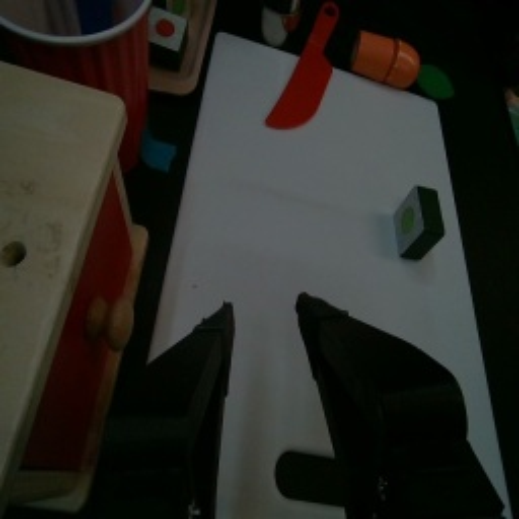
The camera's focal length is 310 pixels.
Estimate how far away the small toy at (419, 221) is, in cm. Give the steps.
Actual span: about 3.7 cm
Edges: (396, 225), (441, 219)
Apparent span = sqrt((441 - 396)^2 + (225 - 219)^2) = 45 px
Distance = focal length * actual span / apparent span = 310 * 3.7 / 45 = 25.5 cm
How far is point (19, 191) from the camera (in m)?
0.130
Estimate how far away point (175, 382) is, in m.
0.082
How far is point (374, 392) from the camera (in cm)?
7.5
